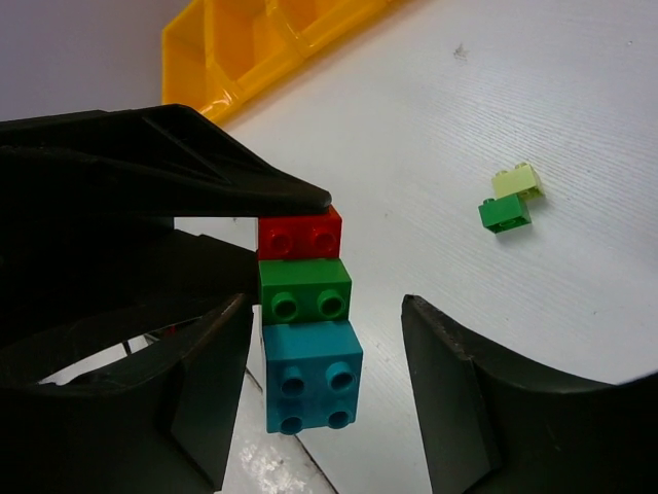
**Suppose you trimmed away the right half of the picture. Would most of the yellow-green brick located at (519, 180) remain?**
No

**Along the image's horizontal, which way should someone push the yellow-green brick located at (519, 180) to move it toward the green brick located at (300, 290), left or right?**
Left

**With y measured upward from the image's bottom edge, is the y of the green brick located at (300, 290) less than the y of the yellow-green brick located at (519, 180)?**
Yes

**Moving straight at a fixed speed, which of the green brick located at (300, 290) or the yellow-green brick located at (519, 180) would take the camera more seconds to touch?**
The yellow-green brick

